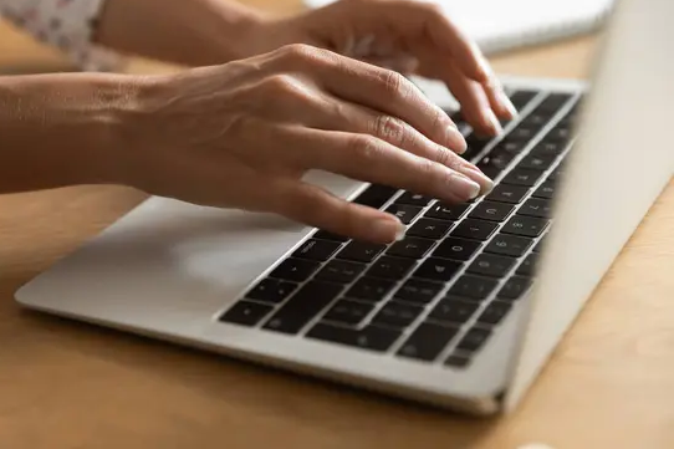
the laptop keyboard depth estimate: 75 cm
